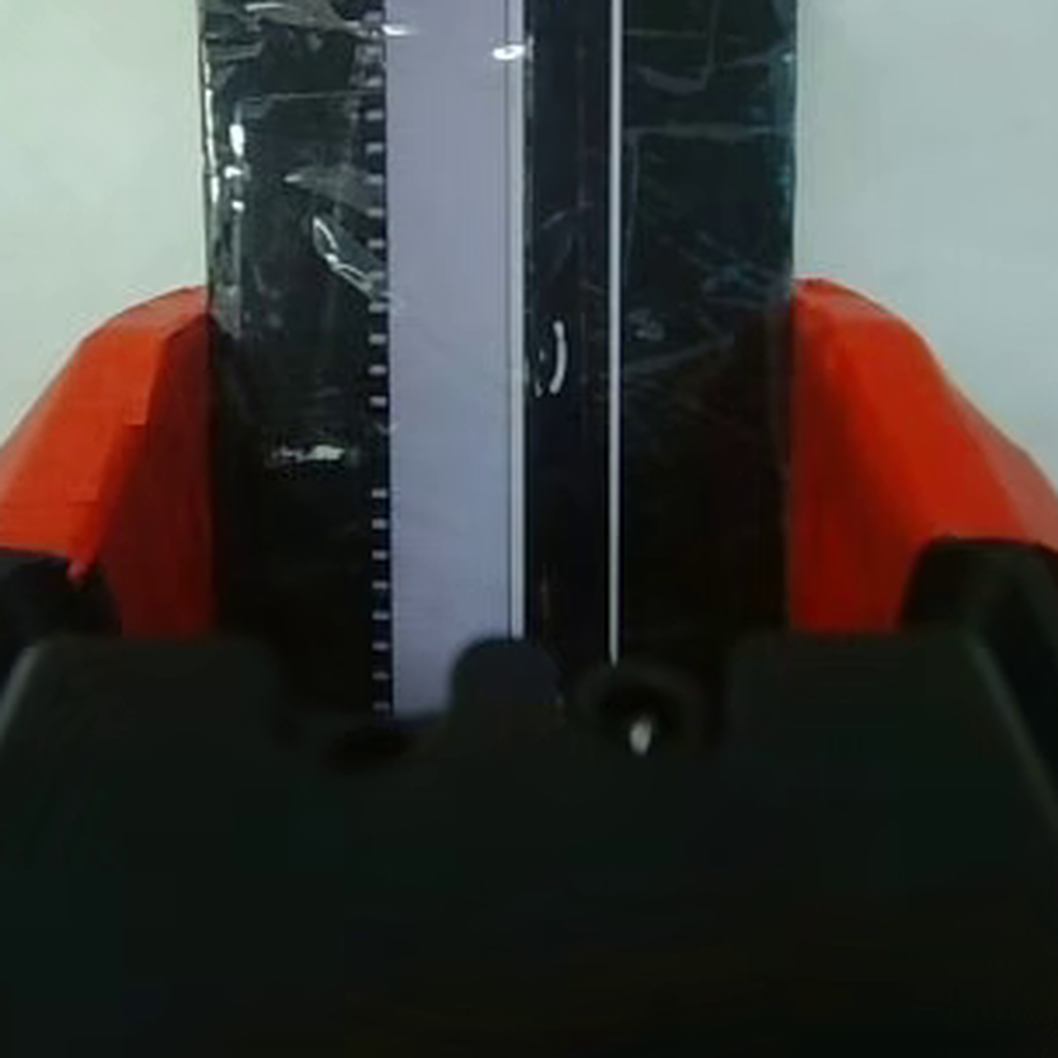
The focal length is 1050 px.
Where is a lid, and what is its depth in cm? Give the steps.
Pixel: (495, 127)
Endpoints: (206, 209), (791, 191)
Span in pixels = √((791 - 206)² + (209 - 191)²) = 585 px
Physical span ≈ 6.1 cm
Distance = focal length · physical span / span in pixels = 1050 · 6.1 / 585 = 10.9 cm
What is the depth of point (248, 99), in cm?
10.7
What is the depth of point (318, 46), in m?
0.11
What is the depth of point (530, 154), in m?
0.11
